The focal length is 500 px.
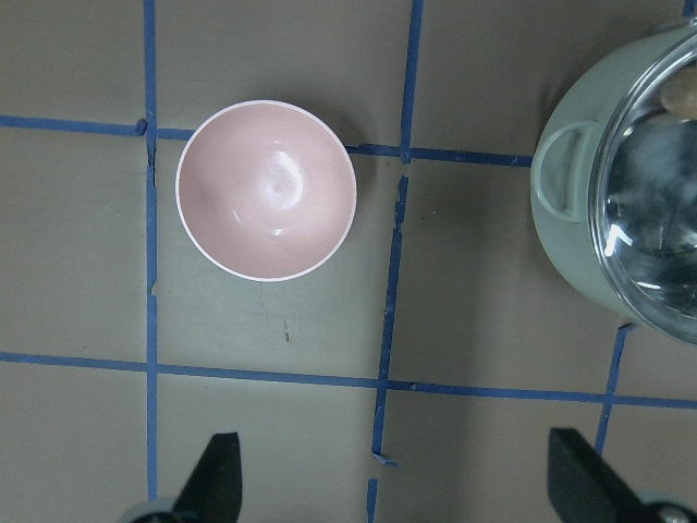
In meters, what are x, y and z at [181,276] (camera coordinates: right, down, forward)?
(-0.171, 0.015, 0.500)

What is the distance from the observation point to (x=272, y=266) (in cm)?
45.3

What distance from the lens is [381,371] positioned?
52.1 centimetres

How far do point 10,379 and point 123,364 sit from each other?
12.1 cm

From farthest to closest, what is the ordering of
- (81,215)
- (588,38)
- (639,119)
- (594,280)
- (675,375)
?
(675,375)
(81,215)
(588,38)
(639,119)
(594,280)

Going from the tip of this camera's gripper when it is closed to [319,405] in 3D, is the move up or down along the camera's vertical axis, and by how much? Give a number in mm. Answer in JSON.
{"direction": "down", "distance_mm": 94}

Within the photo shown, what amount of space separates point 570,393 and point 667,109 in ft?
0.949

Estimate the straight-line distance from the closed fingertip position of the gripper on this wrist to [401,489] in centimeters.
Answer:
43.6

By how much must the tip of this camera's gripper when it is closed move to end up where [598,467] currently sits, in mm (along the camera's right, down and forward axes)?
(47, -8, -39)

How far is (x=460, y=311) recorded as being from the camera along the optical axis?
50.8 cm

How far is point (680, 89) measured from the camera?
1.309ft

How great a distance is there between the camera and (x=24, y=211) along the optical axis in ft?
1.593

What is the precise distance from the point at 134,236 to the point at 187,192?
10.2 cm

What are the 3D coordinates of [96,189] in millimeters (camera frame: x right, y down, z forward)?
(-246, -68, 482)

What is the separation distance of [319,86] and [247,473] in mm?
408

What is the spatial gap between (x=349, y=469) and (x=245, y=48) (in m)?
0.437

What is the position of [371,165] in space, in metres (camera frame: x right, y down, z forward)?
(0.018, -0.091, 0.478)

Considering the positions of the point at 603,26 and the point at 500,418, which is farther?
the point at 500,418

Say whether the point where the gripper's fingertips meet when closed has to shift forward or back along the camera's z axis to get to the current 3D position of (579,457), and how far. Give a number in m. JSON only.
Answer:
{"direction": "back", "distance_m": 0.033}

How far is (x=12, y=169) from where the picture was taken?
47.7 centimetres

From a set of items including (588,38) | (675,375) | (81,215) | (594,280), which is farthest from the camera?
(675,375)

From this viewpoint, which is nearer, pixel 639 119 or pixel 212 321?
pixel 639 119

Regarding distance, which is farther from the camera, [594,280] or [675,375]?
[675,375]

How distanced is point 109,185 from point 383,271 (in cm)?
27.7

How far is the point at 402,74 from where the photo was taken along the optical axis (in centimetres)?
46.1

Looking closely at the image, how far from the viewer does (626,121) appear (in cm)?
34.9

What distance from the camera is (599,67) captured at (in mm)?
407
